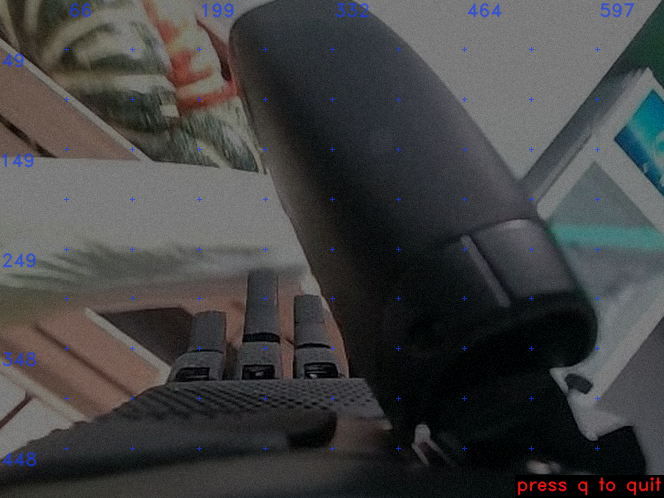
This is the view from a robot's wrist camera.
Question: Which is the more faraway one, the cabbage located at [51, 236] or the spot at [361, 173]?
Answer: the cabbage located at [51, 236]

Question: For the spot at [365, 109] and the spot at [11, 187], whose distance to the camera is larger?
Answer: the spot at [11, 187]

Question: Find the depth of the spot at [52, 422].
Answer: 43 centimeters

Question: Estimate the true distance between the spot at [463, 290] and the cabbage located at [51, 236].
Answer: 19 centimeters

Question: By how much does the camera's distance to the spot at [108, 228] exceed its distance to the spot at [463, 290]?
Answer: 14 centimeters

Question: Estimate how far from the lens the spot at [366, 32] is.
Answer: 8 centimeters

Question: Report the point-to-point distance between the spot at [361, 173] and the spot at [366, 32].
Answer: 3 centimeters

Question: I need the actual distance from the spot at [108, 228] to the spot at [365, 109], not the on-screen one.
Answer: 17 centimeters

